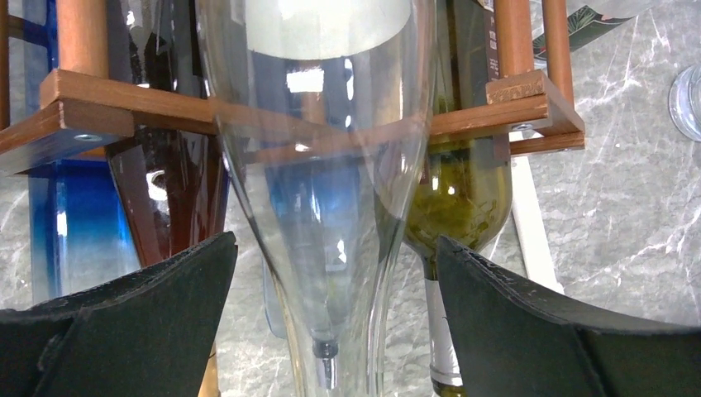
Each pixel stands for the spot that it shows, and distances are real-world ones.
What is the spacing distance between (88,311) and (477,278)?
3.65 inches

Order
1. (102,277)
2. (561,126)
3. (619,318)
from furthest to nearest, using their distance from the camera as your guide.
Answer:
(102,277)
(561,126)
(619,318)

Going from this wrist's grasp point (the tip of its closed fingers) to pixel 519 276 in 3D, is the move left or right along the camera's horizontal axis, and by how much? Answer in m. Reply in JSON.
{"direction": "right", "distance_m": 0.053}

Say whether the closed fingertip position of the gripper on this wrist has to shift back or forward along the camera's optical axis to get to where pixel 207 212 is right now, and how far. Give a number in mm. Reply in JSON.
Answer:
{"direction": "forward", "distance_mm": 42}

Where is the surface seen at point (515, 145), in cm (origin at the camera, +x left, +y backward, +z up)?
(-10.5, -22.5, 3.5)

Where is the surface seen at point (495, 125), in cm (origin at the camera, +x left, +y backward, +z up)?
(-5.5, -13.4, 2.9)

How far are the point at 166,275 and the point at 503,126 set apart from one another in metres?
0.125

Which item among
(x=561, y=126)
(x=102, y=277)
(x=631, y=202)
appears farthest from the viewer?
(x=631, y=202)

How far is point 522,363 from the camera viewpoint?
7.6 cm

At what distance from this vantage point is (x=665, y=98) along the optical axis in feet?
1.356

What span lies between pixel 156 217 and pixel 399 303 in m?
0.248

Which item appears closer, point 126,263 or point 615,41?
point 126,263

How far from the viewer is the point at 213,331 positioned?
127 mm

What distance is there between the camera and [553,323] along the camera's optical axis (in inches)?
2.57

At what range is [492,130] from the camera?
142 mm

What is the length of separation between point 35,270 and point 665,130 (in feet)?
2.029

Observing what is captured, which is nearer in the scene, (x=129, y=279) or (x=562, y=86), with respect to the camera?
(x=129, y=279)

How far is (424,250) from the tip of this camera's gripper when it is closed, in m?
0.074

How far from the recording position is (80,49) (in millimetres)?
111

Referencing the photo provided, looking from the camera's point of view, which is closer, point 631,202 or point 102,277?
point 102,277

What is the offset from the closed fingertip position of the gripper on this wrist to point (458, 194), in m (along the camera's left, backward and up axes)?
(-0.064, -0.042, 0.021)

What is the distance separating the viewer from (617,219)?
15.66 inches

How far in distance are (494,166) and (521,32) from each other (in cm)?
7.4

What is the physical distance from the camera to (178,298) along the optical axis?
0.099m

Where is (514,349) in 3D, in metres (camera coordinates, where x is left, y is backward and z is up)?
(-0.037, -0.079, -0.033)

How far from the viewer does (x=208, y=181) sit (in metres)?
0.189

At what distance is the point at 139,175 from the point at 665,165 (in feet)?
1.732
